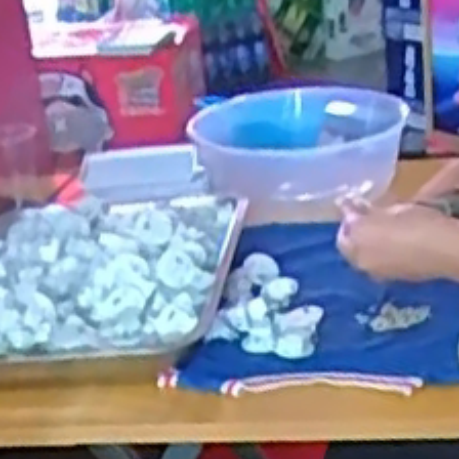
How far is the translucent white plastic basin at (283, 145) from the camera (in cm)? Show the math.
Opposite edges: (186, 130), (403, 130)
True span ~ 25.6 cm
Span in pixels = 403 - 186 = 217 px
Focal length ~ 1180 px
Depth = focal length * true span / span in pixels = 1180 * 25.6 / 217 = 139.2 cm
